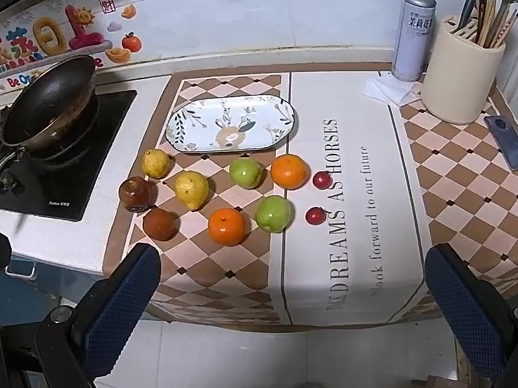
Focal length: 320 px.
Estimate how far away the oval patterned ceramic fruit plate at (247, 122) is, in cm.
70.2
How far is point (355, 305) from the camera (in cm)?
52.9
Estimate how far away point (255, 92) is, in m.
0.756
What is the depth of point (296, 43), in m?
0.785
